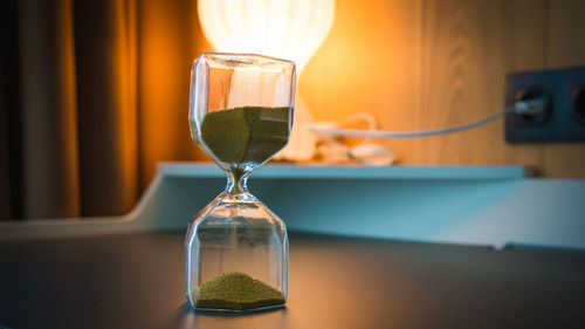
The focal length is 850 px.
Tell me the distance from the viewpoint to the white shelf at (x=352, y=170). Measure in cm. approx. 84.5cm
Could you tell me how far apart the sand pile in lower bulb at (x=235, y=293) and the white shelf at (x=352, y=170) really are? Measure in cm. approx. 31.2cm
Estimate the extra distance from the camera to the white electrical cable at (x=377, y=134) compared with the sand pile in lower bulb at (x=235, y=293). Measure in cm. approx. 36.4cm
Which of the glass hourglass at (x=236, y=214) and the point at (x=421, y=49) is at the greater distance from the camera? the point at (x=421, y=49)
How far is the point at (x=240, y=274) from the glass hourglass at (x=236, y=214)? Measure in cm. approx. 4.0cm
